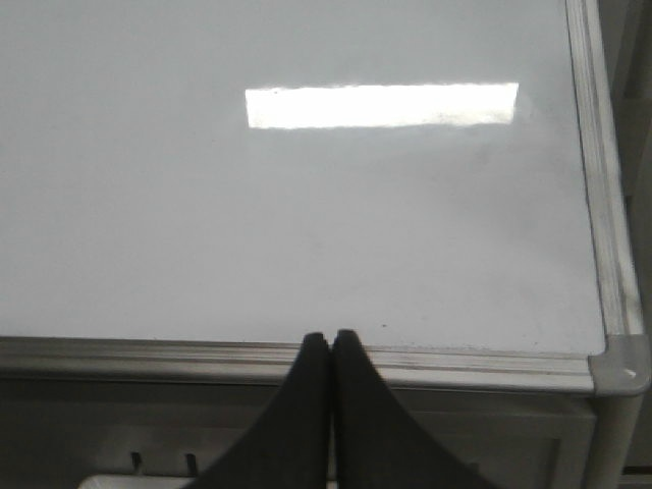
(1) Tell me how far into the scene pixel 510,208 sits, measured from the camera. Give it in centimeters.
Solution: 29.0 centimeters
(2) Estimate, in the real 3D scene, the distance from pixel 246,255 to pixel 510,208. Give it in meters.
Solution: 0.156 meters
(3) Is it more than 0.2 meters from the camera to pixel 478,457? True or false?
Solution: true
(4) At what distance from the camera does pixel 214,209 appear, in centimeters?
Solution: 29.6 centimeters
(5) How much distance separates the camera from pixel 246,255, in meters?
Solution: 0.288 meters
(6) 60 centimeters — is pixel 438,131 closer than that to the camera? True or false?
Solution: true
